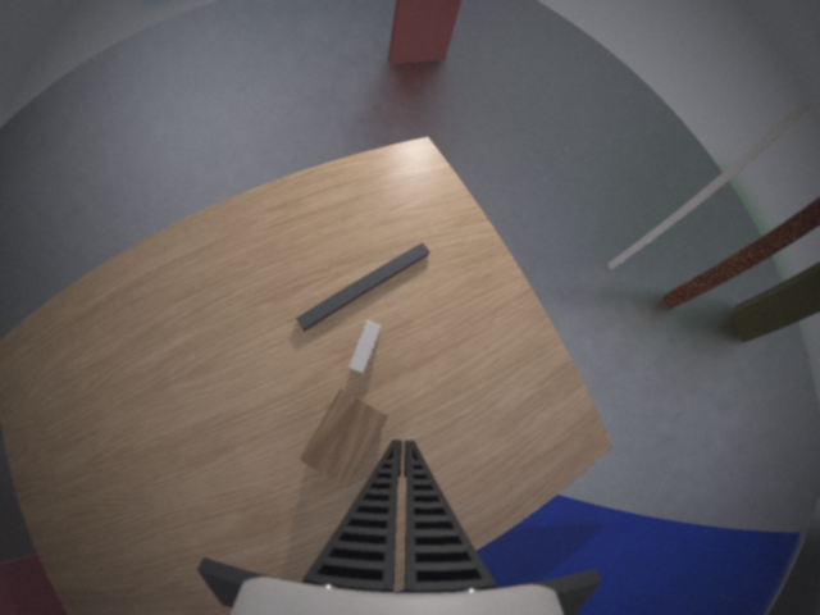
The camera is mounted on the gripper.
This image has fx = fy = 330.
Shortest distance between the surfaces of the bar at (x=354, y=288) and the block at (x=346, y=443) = 3 inches
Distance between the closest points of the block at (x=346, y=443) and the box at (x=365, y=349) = 1 inch
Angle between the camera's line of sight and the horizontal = 69°
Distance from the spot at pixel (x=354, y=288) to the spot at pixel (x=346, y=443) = 7 inches
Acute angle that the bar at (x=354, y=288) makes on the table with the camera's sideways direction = 37°
